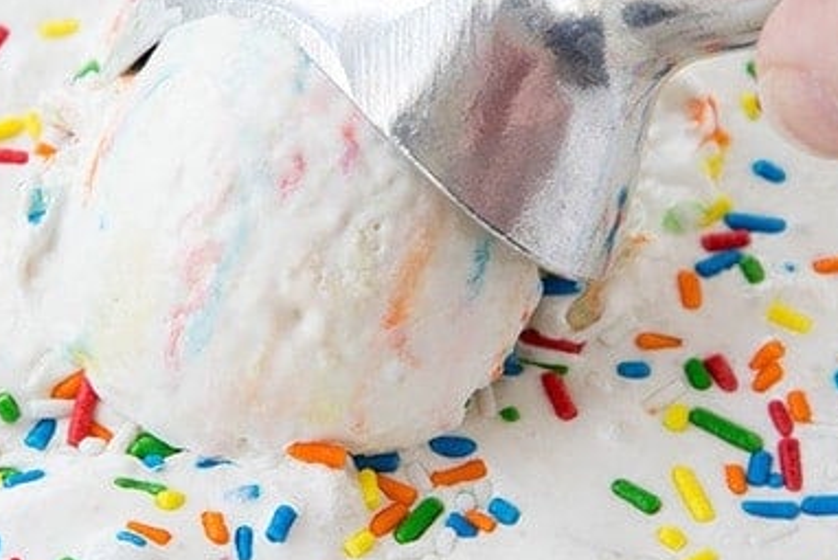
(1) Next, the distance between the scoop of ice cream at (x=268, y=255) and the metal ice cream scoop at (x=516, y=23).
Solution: 3.4 cm
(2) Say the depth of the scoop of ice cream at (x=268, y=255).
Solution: 37.5 cm
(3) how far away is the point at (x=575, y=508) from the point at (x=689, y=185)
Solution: 4.2 cm
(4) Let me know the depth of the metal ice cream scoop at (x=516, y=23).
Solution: 36.7 cm
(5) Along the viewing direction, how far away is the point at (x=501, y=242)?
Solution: 37.7 cm
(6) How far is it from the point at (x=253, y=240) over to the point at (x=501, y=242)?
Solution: 2.5 cm
